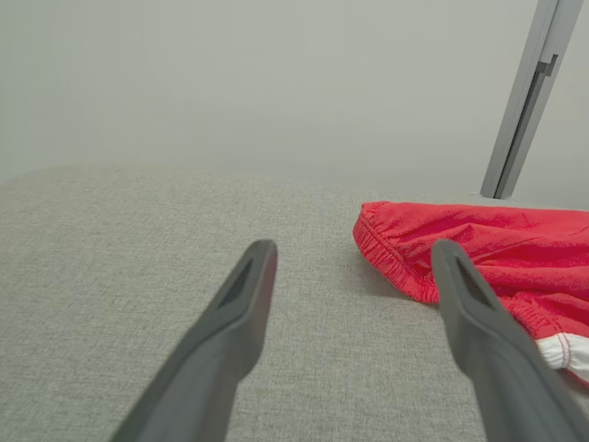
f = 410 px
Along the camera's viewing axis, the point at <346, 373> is 0.224 meters out.
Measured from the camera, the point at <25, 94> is 0.810 meters away.
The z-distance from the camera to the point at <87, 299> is 0.279 meters.
